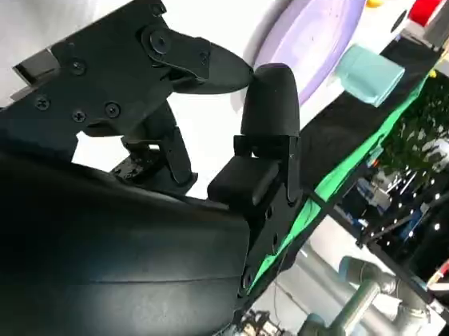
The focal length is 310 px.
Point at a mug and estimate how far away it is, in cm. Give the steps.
Position in the image: (367, 73)
Endpoints: (355, 97), (378, 55)
Size in the image = sqrt((378 - 355)**2 + (97 - 55)**2) = 48 px
Physical size ~ 7.9 cm
Depth = focal length * physical size / size in the image = 310 * 7.9 / 48 = 51.0 cm
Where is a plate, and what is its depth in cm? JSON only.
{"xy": [311, 29], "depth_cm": 35.4}
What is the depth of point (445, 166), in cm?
465.8
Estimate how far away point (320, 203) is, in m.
0.916
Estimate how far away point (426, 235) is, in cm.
483.0
